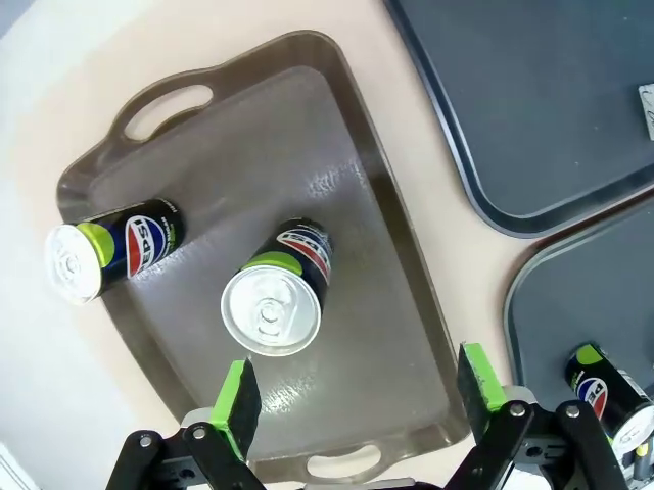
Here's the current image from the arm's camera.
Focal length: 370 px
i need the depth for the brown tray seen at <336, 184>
27.5 cm

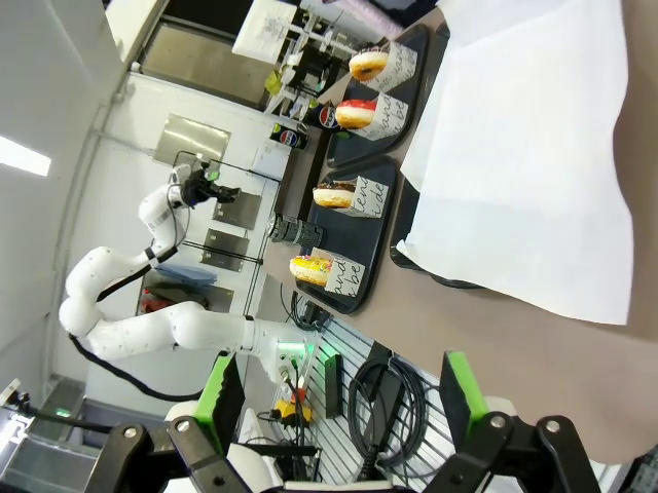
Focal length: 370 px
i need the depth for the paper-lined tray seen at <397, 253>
46.4 cm

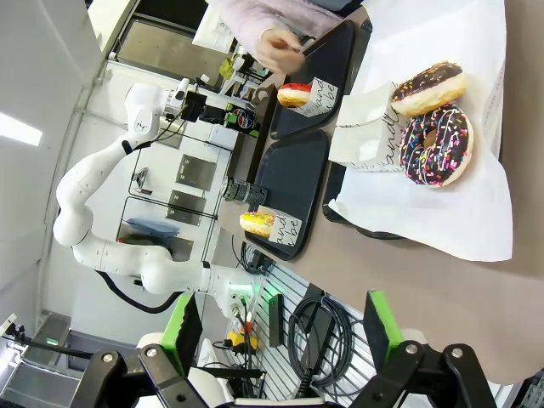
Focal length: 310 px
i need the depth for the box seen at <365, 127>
37.5 cm

